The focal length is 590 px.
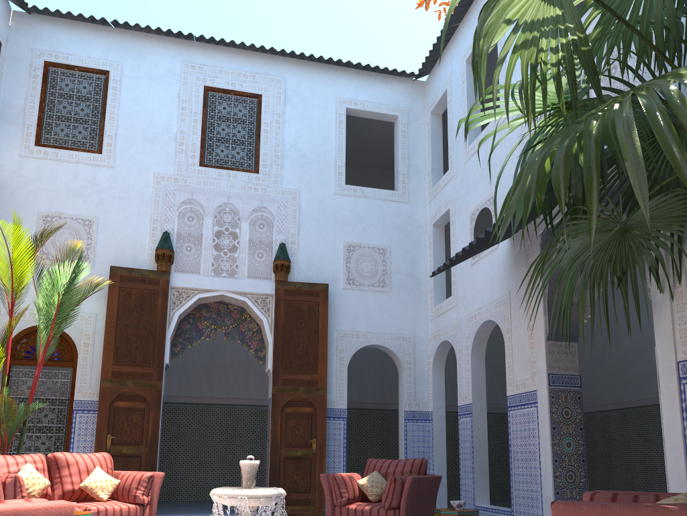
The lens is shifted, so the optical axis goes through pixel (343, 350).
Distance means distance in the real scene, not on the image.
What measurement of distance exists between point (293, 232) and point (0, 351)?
3201 mm

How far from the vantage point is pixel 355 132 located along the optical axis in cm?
842

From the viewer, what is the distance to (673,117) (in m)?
2.47

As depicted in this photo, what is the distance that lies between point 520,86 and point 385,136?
6.40 meters

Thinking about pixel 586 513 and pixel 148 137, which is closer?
pixel 586 513

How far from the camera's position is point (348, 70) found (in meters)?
7.04

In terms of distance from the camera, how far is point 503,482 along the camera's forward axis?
29.7 feet

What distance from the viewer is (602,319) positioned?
8.75m

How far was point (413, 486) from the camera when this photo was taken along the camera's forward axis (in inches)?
169

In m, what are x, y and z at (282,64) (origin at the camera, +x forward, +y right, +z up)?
(6.84, -0.71, 3.33)

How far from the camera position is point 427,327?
22.0 ft

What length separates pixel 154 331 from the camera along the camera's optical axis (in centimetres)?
588

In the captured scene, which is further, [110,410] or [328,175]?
[328,175]

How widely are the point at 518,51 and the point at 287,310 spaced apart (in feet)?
13.6

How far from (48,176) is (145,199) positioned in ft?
3.15

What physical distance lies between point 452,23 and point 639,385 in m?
5.14

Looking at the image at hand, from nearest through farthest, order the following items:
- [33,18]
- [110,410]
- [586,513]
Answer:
[586,513]
[110,410]
[33,18]

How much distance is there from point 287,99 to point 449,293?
159 inches

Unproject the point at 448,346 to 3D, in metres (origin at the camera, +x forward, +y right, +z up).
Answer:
(6.42, 1.15, 0.05)

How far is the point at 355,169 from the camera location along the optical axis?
30.8ft

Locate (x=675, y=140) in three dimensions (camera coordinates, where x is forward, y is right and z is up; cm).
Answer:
(160, 91, 57)

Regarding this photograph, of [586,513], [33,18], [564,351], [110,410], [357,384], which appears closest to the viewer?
[586,513]
